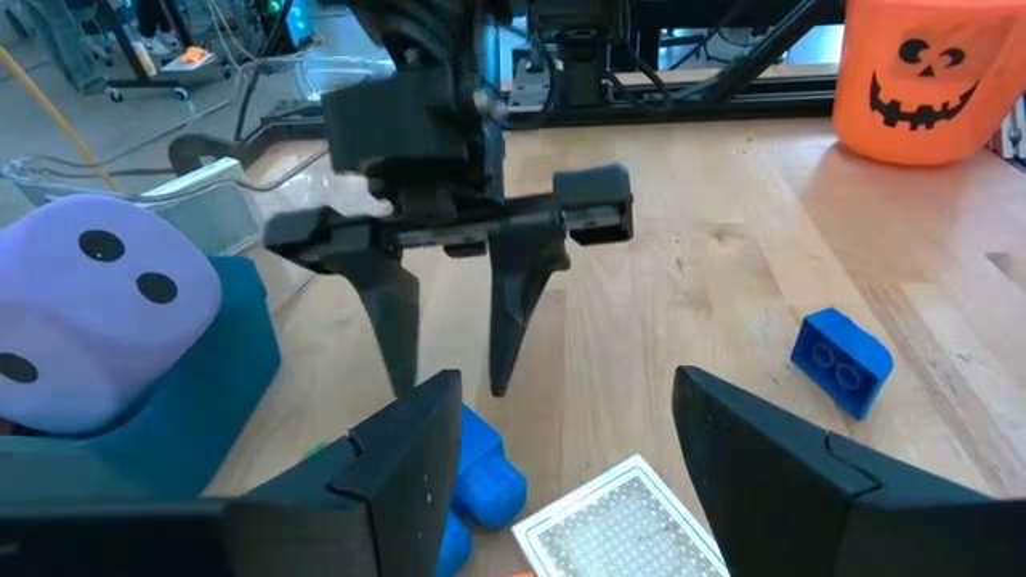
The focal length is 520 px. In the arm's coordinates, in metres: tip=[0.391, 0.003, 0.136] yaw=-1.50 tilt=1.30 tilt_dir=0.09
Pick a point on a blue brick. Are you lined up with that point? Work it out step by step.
Blue brick: pixel (842, 355)
Where the gripper would land if lowered vertically: below the picture
Gap right in the picture: about 0.143 m
Gap up in the picture: about 0.111 m
Picture right, in the arm's axes = (cos(yaw), sin(yaw)) = (cos(-1.50), sin(-1.50)) = (0.071, -0.997)
Picture up, in the arm's axes = (-sin(yaw), cos(yaw)) = (0.997, 0.071)
Move = gap right * picture right + gap up * picture up = 0.143 * (0.071, -0.997) + 0.111 * (0.997, 0.071) = (0.121, -0.135) m
Goal = tip + move = (0.391, 0.003) + (0.121, -0.135) = (0.512, -0.132) m
Distance to move = sqrt(0.121^2 + (-0.135)^2) = 0.181 m
Lined up (within 0.02 m)? 0.181 >= 0.02, so no
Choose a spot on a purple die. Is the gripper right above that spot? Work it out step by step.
Purple die: pixel (108, 279)
Where the gripper would land if lowered vertically: below the picture
Gap right in the picture: about -0.183 m
Gap up in the picture: about 0.099 m
Picture right, in the arm's axes = (cos(yaw), sin(yaw)) = (cos(-1.50), sin(-1.50)) = (0.071, -0.997)
Picture up, in the arm's axes = (-sin(yaw), cos(yaw)) = (0.997, 0.071)
Move = gap right * picture right + gap up * picture up = -0.183 * (0.071, -0.997) + 0.099 * (0.997, 0.071) = (0.086, 0.189) m
Goal = tip + move = (0.391, 0.003) + (0.086, 0.189) = (0.477, 0.192) m
Distance to move = sqrt(0.086^2 + 0.189^2) = 0.208 m
Lined up (within 0.02 m)? 0.208 >= 0.02, so no
